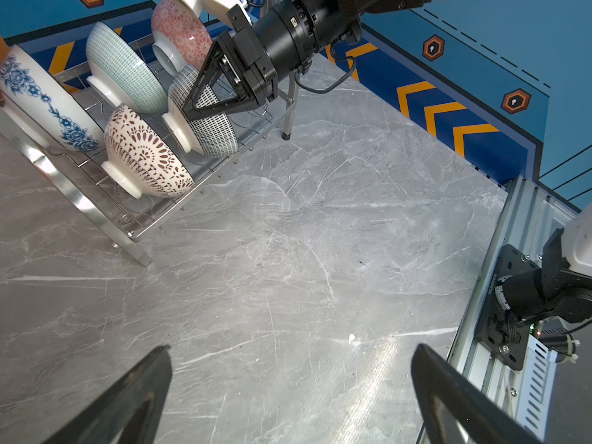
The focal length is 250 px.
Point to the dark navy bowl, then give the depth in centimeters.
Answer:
(211, 135), 29.4 centimeters

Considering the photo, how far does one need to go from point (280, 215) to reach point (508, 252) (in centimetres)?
42.1

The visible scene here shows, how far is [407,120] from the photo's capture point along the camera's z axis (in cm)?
58.6

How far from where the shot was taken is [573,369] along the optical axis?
0.393 metres

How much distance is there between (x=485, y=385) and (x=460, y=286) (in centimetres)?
13.0

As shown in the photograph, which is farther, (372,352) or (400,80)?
(400,80)

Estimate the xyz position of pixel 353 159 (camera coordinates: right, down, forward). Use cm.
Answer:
(11.3, -11.5, 48.9)

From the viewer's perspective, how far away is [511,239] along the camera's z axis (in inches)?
19.11

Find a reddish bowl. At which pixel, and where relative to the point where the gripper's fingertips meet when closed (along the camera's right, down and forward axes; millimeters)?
(180, 34), offset (-155, -285, 233)

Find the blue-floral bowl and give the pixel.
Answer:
(45,103)

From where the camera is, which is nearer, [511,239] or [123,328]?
[123,328]

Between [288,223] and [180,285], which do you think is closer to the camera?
[180,285]

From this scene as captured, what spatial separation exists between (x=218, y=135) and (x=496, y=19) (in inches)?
21.90

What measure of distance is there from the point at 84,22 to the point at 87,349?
1.541ft

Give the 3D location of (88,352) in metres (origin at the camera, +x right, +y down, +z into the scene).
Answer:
(-0.229, 0.135, 0.274)

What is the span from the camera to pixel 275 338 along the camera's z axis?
321 mm

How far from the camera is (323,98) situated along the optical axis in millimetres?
553

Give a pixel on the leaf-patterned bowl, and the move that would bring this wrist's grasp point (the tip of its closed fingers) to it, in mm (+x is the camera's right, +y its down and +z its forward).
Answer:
(146, 153), offset (-154, -115, 159)

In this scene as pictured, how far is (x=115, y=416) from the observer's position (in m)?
0.063

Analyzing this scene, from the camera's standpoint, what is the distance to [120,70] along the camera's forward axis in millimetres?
298

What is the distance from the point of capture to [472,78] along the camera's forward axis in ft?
1.748

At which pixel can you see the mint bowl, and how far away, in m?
[122, 70], 0.298 m
